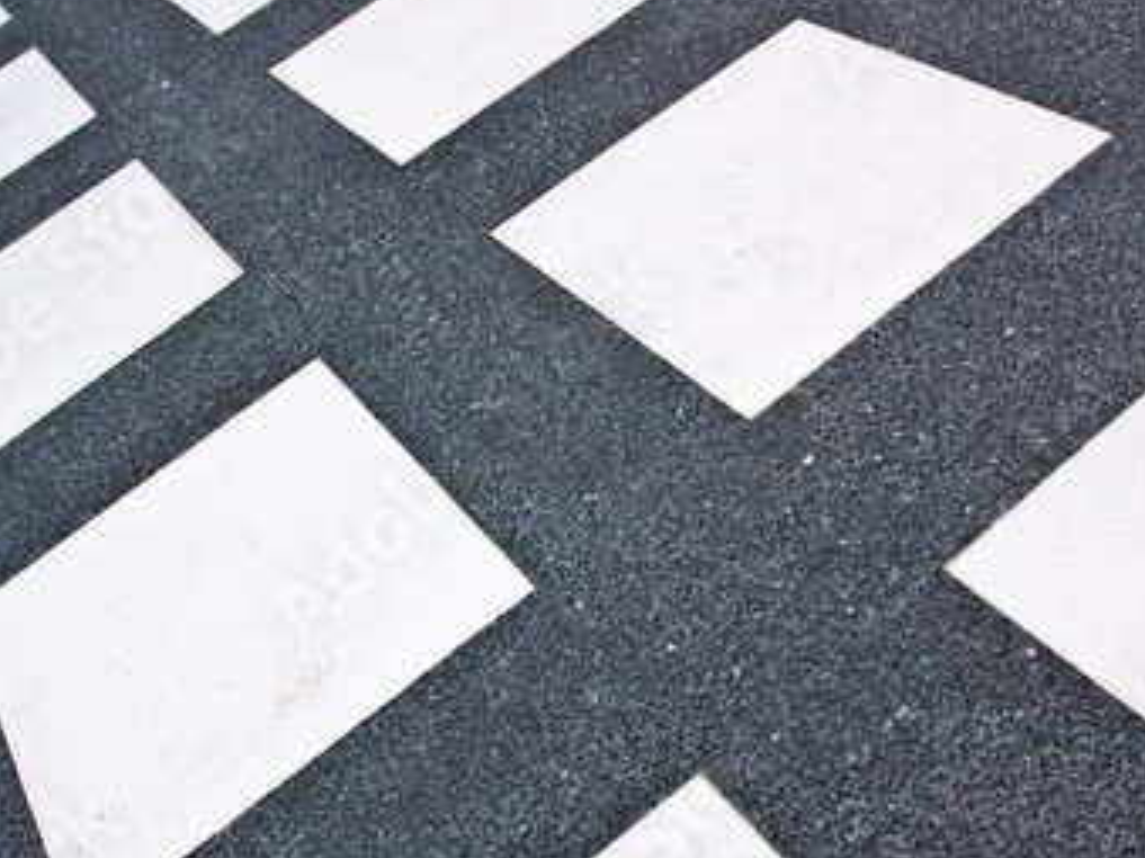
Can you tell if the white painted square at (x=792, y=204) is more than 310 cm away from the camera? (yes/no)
No.

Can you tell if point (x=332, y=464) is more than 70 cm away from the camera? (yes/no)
Yes.

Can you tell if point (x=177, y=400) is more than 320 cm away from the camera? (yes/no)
No.

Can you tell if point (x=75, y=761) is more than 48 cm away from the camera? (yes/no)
Yes.

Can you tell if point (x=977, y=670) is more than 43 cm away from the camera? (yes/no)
Yes.

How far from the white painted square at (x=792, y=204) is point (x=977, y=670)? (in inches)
Roughly 22.0 in.

